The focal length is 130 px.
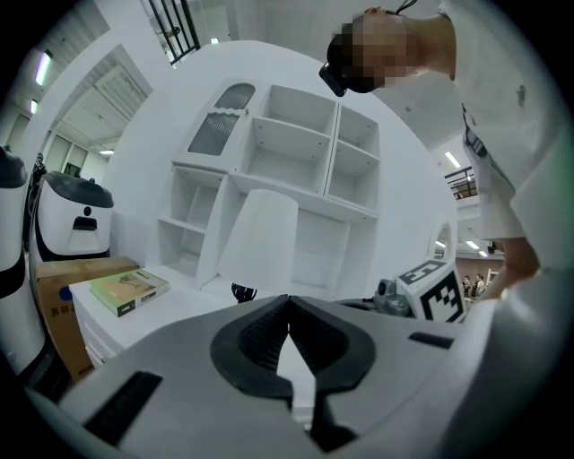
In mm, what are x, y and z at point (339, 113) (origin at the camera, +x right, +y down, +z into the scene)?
(295, -650, 594)

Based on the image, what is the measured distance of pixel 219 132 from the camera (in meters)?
0.511

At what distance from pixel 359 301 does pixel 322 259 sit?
62.9 centimetres

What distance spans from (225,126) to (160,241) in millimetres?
623

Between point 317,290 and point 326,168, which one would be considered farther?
point 317,290

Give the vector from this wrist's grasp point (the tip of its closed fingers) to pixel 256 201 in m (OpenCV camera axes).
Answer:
(-0.064, -0.104, 0.131)

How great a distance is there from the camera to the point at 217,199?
50.2cm

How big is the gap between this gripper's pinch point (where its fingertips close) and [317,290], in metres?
0.742

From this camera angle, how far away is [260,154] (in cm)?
77.8

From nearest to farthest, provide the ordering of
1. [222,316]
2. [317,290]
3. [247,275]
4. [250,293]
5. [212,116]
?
[222,316] → [247,275] → [250,293] → [212,116] → [317,290]

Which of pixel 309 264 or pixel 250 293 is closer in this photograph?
pixel 250 293

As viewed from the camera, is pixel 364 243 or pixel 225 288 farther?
pixel 364 243

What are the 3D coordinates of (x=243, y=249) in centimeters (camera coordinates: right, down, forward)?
(-7.3, 3.5, 22.2)

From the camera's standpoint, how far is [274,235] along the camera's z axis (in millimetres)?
234

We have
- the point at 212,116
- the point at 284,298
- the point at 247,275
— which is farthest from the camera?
the point at 212,116

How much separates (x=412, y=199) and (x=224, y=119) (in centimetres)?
142.9

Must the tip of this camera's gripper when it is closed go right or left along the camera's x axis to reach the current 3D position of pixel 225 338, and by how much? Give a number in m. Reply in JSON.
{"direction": "left", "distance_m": 0.034}

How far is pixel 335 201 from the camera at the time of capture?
0.551 meters

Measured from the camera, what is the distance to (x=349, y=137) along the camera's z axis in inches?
32.53

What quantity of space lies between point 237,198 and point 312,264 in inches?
22.61

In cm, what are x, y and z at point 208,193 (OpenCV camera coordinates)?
(-46.0, -21.1, 71.8)

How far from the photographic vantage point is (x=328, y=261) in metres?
0.789

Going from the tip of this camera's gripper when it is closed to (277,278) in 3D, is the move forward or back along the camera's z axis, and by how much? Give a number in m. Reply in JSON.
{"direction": "forward", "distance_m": 0.119}

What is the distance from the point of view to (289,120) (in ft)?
2.652

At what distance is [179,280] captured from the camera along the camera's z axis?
0.488 metres

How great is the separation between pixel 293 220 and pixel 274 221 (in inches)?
1.82

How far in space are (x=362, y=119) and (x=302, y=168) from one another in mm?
512
